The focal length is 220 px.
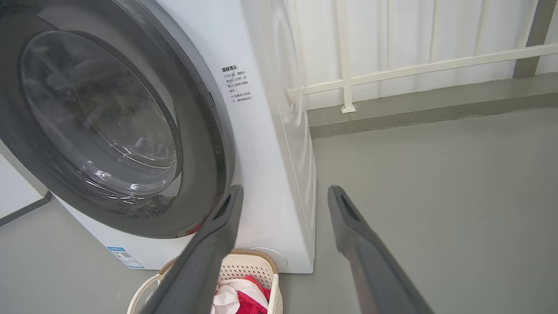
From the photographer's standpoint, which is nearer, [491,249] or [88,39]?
[88,39]

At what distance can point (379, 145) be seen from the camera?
93.9 centimetres

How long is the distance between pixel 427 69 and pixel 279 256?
1119 mm

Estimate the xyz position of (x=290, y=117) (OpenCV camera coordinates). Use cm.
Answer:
(2.5, -7.7, 44.1)

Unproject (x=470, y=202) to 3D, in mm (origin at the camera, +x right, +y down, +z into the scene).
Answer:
(541, 134, 579)

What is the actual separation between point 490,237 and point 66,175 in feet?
3.241

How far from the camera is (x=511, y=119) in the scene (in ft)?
2.714

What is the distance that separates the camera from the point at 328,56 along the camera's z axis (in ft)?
3.634

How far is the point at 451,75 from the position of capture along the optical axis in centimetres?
109.9

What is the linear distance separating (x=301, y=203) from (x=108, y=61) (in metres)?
0.424

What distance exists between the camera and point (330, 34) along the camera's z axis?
105.5cm

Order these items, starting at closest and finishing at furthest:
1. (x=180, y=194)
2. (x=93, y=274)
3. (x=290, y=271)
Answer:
1. (x=180, y=194)
2. (x=290, y=271)
3. (x=93, y=274)

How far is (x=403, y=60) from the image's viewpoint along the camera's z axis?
3.482ft

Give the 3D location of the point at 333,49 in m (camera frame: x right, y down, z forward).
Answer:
(0.286, -0.544, 1.086)

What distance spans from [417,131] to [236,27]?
962 millimetres

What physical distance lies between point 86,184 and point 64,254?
734mm

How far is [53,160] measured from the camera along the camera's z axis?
0.438 metres

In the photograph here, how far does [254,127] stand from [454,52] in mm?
1212

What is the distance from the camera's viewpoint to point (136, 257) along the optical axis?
2.077 ft

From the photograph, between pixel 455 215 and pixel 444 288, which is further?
pixel 455 215

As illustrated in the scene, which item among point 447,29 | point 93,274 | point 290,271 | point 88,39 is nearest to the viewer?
point 88,39

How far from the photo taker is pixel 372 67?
3.613 feet

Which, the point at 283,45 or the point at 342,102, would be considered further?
the point at 342,102
